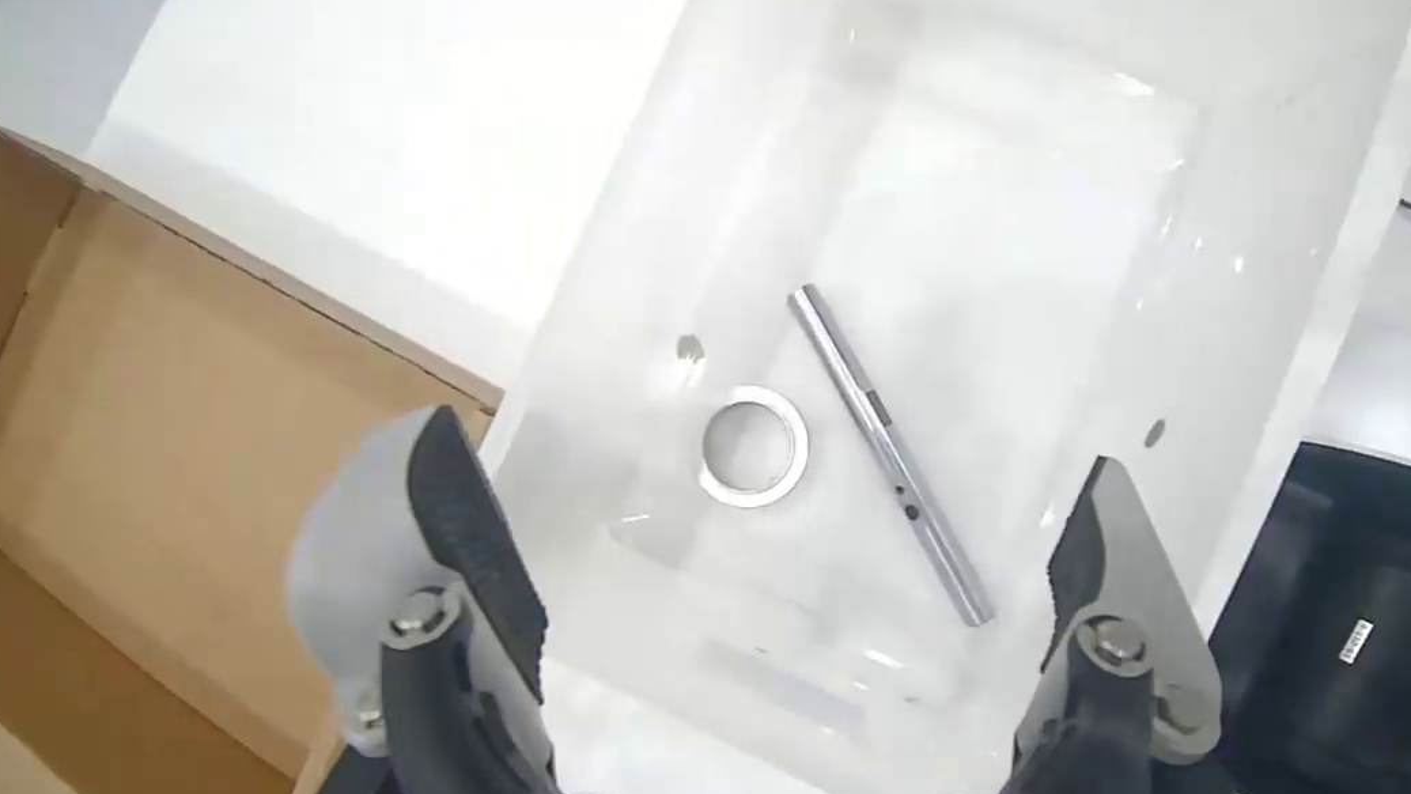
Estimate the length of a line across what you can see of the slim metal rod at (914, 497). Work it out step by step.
Physical size ≈ 15.6 cm
Edges: (799, 287), (984, 624)
Size in the image = √((984 − 799)² + (624 − 287)²) = 384 px
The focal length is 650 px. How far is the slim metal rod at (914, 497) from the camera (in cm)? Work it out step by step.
Depth = focal length × physical size ÷ size in the image = 650 × 15.6 ÷ 384 = 26.4 cm
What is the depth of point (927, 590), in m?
0.263
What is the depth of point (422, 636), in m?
0.080
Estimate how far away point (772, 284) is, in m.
0.278
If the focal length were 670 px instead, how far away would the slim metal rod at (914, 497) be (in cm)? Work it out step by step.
Depth = focal length × physical size ÷ size in the image = 670 × 15.6 ÷ 384 = 27.2 cm
